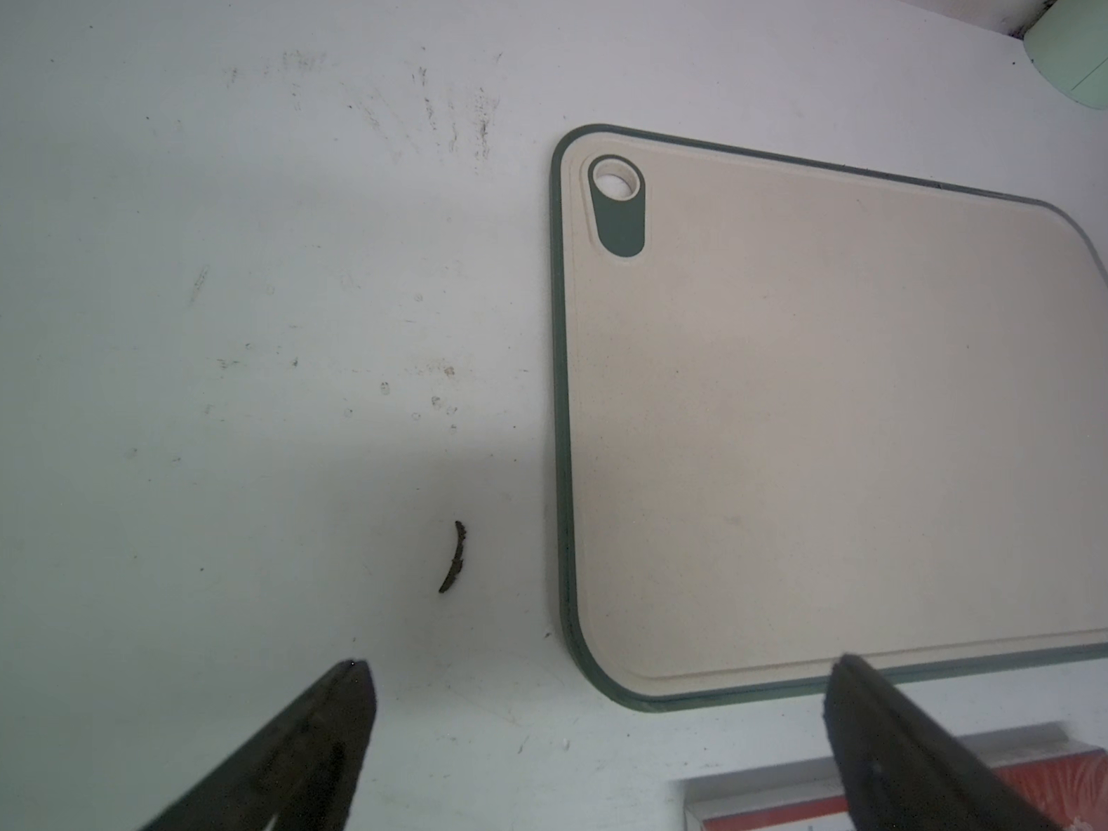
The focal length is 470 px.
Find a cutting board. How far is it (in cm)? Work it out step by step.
Location: (878, 457)
Edge pixels: (860, 170), (920, 676)
Span in the image = √((920 - 860)² + (676 - 170)²) = 510 px
True span ≈ 28.8 cm
Distance = focal length · true span / span in the image = 470 · 28.8 / 510 = 26.5 cm
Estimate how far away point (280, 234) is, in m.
0.215
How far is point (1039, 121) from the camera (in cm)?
40.6
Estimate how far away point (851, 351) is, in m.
0.264
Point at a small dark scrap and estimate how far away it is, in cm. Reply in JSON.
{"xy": [457, 563], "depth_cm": 18.3}
